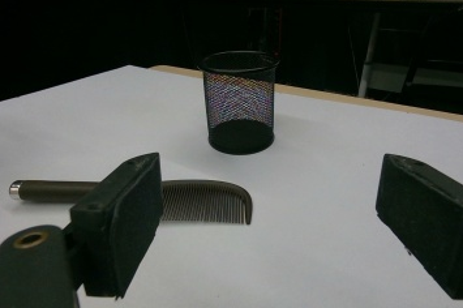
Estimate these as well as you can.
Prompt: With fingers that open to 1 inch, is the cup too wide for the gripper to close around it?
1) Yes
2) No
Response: 1) Yes

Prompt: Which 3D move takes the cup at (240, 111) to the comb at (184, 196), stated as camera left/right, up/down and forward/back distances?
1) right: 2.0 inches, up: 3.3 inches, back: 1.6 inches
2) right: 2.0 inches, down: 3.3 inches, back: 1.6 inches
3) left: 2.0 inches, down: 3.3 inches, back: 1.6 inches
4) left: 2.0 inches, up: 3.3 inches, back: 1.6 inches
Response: 3) left: 2.0 inches, down: 3.3 inches, back: 1.6 inches

